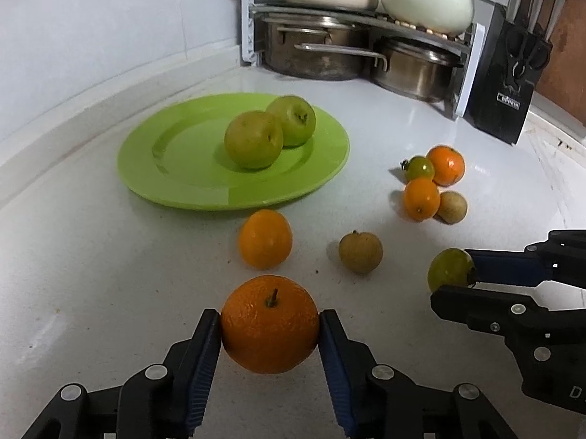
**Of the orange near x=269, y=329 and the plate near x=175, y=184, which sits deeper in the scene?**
the plate

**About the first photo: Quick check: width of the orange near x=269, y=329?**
37 millimetres

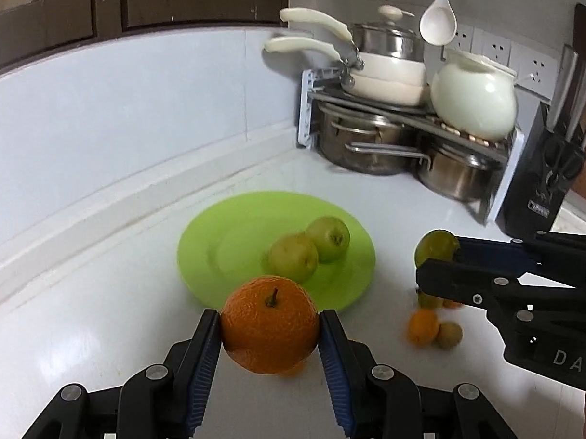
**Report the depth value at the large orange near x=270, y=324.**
102 millimetres

